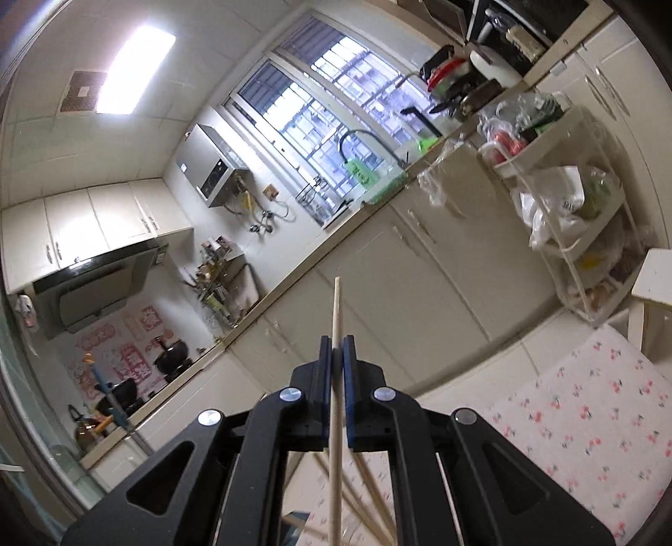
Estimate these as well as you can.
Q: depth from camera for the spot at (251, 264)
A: ~63.4 inches.
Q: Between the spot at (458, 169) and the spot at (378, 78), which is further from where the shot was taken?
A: The spot at (378, 78).
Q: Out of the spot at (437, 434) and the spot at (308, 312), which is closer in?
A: The spot at (437, 434).
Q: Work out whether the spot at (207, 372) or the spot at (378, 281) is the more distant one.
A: The spot at (207, 372).
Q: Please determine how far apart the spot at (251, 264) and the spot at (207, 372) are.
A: ~29.8 inches.
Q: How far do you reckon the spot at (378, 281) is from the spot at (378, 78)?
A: ~47.2 inches.
